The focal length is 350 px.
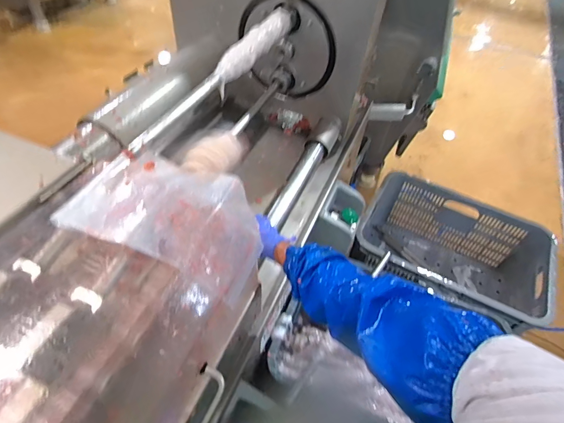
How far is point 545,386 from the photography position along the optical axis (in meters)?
0.243

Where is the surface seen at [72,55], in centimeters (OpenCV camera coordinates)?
(-136.8, -102.0, 229.9)

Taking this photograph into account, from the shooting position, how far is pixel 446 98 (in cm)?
221.7

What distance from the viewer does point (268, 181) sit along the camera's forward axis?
868 millimetres

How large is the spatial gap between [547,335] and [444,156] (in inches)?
40.27

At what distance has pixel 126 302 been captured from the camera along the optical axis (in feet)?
1.476

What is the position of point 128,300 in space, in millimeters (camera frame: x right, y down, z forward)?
(-197, 114, 452)

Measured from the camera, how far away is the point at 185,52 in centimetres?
76.0

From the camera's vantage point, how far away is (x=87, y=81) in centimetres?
238.6

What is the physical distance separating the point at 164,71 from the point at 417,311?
0.673 m

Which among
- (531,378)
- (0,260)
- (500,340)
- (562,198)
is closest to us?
(531,378)

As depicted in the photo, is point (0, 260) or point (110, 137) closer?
point (0, 260)

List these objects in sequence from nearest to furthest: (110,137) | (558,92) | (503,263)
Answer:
(110,137)
(503,263)
(558,92)

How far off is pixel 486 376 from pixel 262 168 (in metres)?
0.713

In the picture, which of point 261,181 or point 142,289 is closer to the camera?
point 142,289

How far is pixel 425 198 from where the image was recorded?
3.545 ft

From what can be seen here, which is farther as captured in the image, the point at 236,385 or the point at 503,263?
the point at 503,263

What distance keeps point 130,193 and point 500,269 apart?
1097 mm

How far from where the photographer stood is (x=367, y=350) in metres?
0.386

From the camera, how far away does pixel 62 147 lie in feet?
1.917

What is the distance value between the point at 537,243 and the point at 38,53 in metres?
2.847

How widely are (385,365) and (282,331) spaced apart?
16.98 inches

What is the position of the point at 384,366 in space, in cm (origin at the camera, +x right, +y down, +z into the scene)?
(10.4, 15.9, 35.9)
